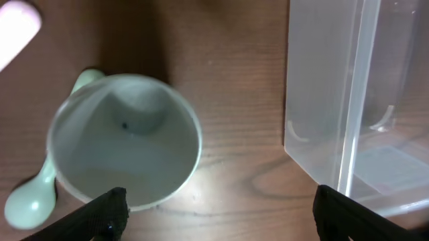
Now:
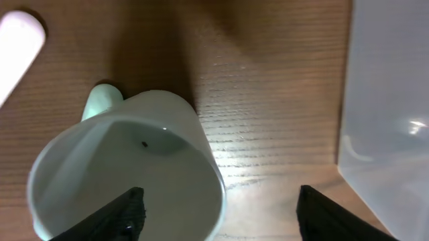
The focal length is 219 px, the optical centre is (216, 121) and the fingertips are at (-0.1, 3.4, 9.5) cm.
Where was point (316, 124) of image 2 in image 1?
[266, 111]
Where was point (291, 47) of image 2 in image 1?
[247, 49]
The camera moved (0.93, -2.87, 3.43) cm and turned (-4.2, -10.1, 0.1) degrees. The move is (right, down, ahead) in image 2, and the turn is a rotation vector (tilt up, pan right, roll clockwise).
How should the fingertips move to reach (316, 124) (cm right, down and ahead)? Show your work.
In image 1: (266, 111)
Lens distortion: small
Corrected for the turn = (266, 111) rotated by (4.2, 10.1, -0.1) degrees = (309, 94)
Shift in y = 94 - 124 = -30 px
Pixels from centre = 94 - 121 = -27 px
Depth = (focal length * move down - pixels from centre * move ahead) / shift = (219 * (-2.87) - (-27) * 3.43) / (-30) = (-628.53 - (-92.61)) / (-30) = -535.92 / (-30) = 17.9 cm
Right of the camera = (x - centre x) * depth / focal length = (316 - 216) * 17.9 / 219 = 8.2 cm
Down from the camera = (y - centre y) * depth / focal length = (124 - 121) * 17.9 / 219 = 0.2 cm
From the fingertips = (right, down, depth) - fingertips = (8.2, 0.2, 17.9) - (-0.1, 3.4, 9.5) = (8.3, -3.2, 8.4) cm
If I closed now, would that point be between the fingertips? no
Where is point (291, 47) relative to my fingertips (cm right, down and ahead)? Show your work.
In image 1: (247, 49)
Lens distortion: small
Corrected for the turn = (247, 49) rotated by (4.2, 10.1, -0.1) degrees = (289, 27)
Shift in y = 27 - 47 = -20 px
Pixels from centre = 27 - 121 = -94 px
Depth = (focal length * move down - pixels from centre * move ahead) / shift = (219 * (-2.87) - (-94) * 3.43) / (-20) = (-628.53 - (-322.42)) / (-20) = -306.11 / (-20) = 15.3 cm
Right of the camera = (x - centre x) * depth / focal length = (291 - 216) * 15.3 / 219 = 5.2 cm
Down from the camera = (y - centre y) * depth / focal length = (47 - 121) * 15.3 / 219 = -5.2 cm
From the fingertips = (right, down, depth) - fingertips = (5.2, -5.2, 15.3) - (-0.1, 3.4, 9.5) = (5.3, -8.6, 5.8) cm
If I closed now, would that point be between the fingertips? no
